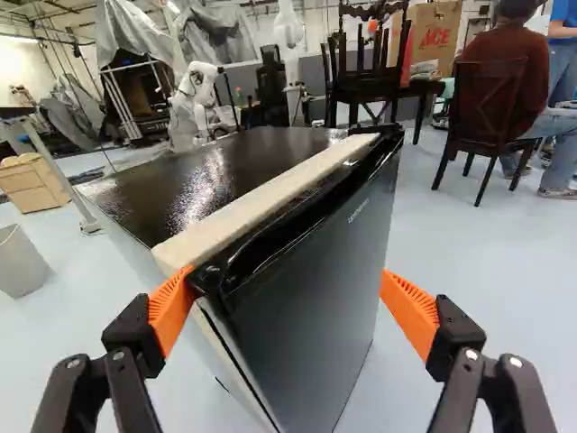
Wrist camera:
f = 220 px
> Tell me the distance between the camera and the spot at (429, 124).
roughly 136.9 inches
> how far the spot at (252, 42) from the spot at (505, 163)
roughly 131.8 inches
> What's the camera's distance to the spot at (467, 252)?
roughly 47.2 inches
